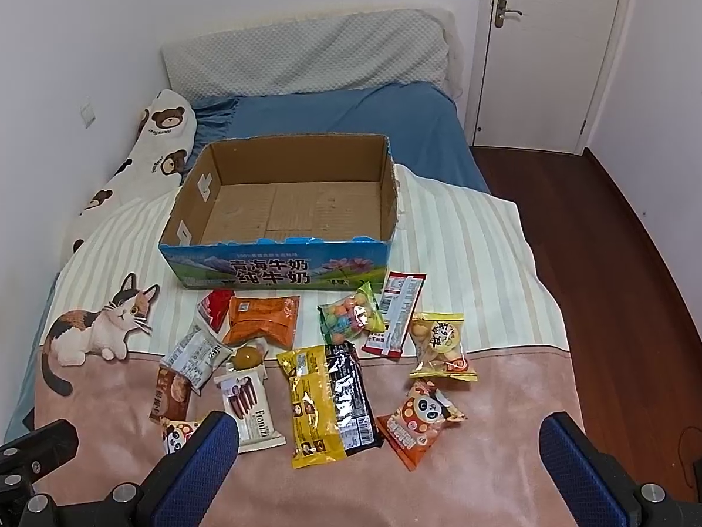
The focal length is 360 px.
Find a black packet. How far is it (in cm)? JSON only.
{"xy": [353, 392], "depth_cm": 48.2}
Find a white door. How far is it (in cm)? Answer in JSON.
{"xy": [556, 23], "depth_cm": 138.8}
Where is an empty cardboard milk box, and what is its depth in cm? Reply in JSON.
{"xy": [279, 263], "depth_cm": 49.7}
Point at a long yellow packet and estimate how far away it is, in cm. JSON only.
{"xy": [311, 405], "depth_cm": 46.7}
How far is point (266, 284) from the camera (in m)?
0.544
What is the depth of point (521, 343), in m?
0.534
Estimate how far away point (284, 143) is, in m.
0.591
